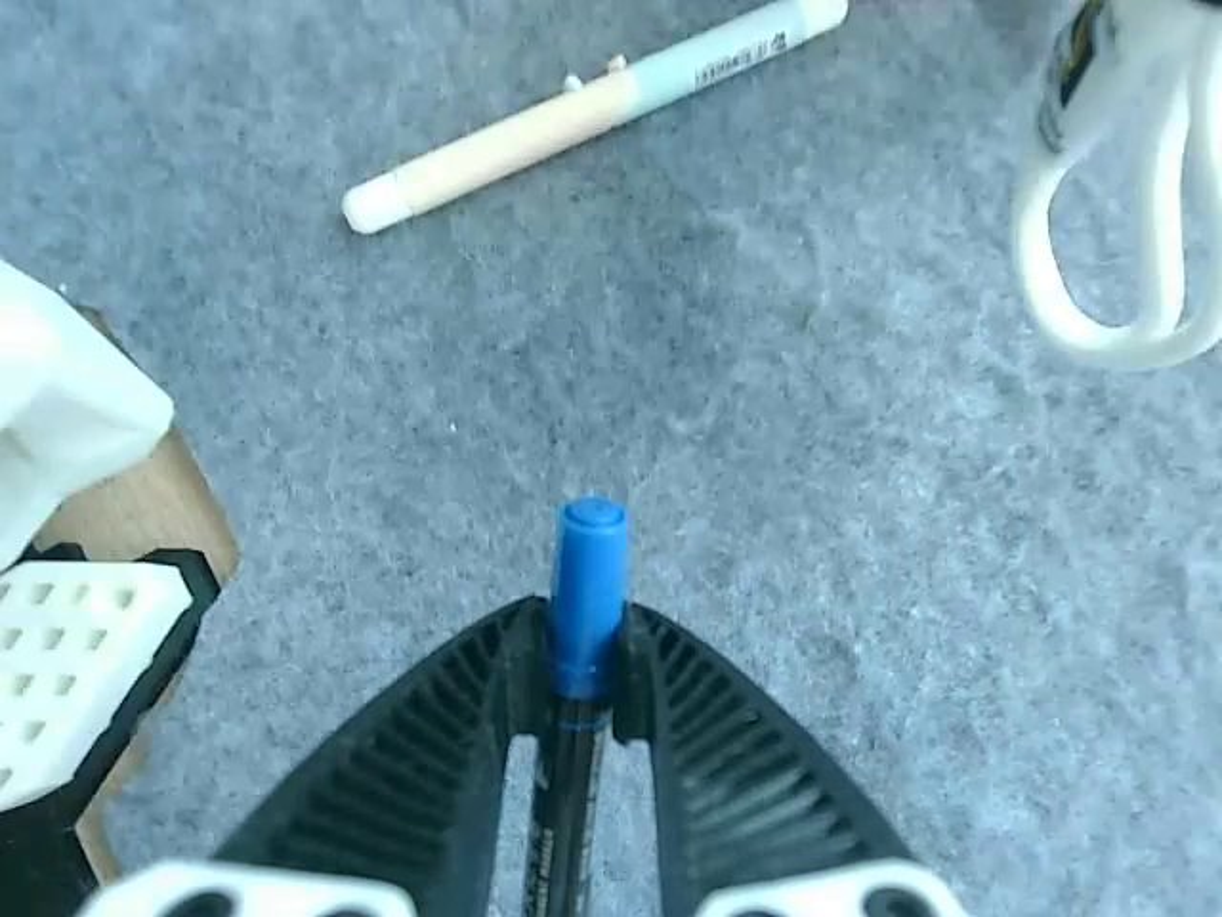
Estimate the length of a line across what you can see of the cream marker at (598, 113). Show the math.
True size ≈ 1.3 cm
Edges: (585, 83), (606, 131)
Apparent size = sqrt((606 - 585)^2 + (131 - 83)^2) = 52 px
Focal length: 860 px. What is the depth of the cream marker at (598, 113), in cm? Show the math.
Depth = focal length * true size / apparent size = 860 * 1.3 / 52 = 21.5 cm
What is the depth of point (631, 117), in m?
0.221
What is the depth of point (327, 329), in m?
0.213
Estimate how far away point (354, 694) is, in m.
0.199
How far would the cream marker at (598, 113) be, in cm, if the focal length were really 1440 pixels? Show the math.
Depth = focal length * true size / apparent size = 1440 * 1.3 / 52 = 36.0 cm
